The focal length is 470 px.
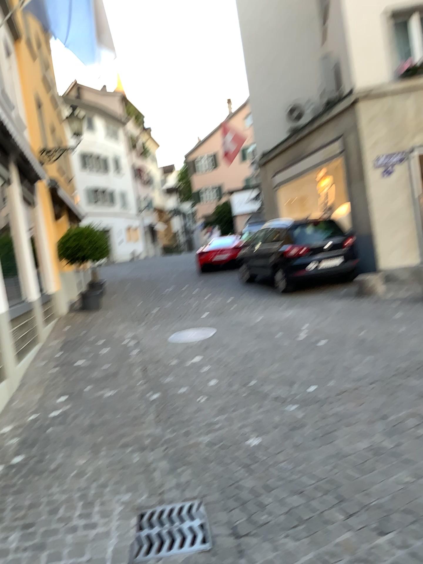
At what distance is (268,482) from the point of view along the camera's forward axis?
9.01ft

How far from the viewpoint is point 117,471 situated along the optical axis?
3156 millimetres

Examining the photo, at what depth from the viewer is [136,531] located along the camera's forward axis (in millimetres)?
2484

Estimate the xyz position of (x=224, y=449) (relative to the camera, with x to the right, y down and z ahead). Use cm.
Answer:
(10, 122, 328)

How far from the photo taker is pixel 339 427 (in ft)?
11.2

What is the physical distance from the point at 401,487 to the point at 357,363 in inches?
92.9

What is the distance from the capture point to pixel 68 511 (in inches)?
107

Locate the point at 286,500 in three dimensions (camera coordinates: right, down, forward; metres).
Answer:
(0.41, 1.22, 2.54)

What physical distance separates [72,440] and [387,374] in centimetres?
288

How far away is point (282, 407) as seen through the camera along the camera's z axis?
394 centimetres

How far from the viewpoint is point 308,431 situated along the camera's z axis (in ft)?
11.1

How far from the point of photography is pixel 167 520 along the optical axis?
8.39ft

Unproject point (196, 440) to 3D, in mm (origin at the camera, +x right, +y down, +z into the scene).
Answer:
(-108, 1231, 3494)

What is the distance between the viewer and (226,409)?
404cm
